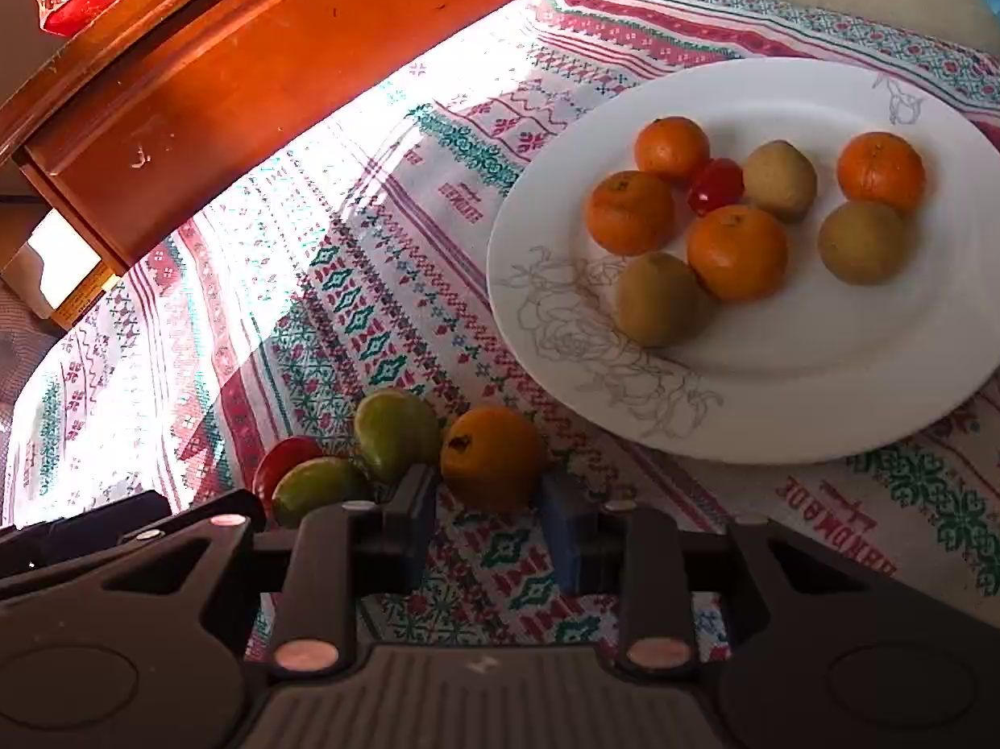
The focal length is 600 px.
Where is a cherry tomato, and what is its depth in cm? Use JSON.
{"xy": [720, 184], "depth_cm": 19.5}
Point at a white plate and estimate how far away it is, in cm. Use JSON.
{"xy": [823, 369], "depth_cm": 15.0}
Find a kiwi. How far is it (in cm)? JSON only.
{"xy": [661, 304], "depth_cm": 16.7}
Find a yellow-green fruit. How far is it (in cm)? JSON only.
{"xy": [778, 173], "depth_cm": 17.8}
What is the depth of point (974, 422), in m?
0.121
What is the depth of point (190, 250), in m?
0.352
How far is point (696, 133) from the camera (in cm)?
20.3
